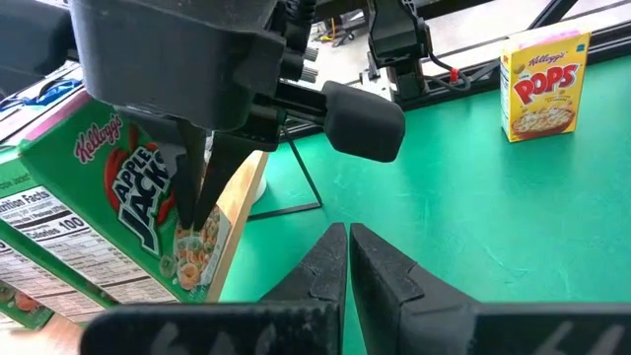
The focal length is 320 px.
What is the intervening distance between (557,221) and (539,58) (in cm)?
17.3

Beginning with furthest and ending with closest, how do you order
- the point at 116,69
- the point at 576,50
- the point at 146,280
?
1. the point at 576,50
2. the point at 146,280
3. the point at 116,69

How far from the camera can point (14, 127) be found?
0.162 metres

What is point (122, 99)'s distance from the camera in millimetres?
94

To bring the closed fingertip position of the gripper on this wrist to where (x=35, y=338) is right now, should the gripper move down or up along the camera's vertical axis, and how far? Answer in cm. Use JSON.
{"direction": "down", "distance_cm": 8.9}

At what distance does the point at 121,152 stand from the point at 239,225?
4.15 inches

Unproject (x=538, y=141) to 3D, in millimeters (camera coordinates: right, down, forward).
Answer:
(273, -48, 392)

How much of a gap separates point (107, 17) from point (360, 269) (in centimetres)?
9.2

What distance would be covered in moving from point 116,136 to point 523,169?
39.9 cm

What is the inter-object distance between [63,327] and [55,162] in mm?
155

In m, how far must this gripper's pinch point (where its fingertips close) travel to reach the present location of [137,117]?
0.108

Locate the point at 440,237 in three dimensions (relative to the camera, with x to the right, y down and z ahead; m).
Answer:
(0.130, 0.060, 0.339)

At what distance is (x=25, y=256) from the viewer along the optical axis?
0.516ft

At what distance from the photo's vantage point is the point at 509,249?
0.300 metres

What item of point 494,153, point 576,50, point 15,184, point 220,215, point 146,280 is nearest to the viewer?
point 15,184

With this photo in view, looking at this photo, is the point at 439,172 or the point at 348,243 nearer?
the point at 348,243

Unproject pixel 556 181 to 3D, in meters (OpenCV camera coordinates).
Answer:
(0.256, 0.001, 0.339)

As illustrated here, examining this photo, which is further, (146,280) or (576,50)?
(576,50)

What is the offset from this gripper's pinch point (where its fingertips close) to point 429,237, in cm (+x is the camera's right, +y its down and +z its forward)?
(11.0, 4.2, 23.5)

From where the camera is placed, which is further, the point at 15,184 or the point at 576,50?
the point at 576,50

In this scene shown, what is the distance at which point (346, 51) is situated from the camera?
3134 mm

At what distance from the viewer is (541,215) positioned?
0.316 m

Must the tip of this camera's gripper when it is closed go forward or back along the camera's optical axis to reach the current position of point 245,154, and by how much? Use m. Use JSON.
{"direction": "forward", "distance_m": 0.051}

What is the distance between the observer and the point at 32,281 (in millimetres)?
172

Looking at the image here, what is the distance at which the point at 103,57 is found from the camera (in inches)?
3.41

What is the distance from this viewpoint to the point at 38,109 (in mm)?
171

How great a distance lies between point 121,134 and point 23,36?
0.052 meters
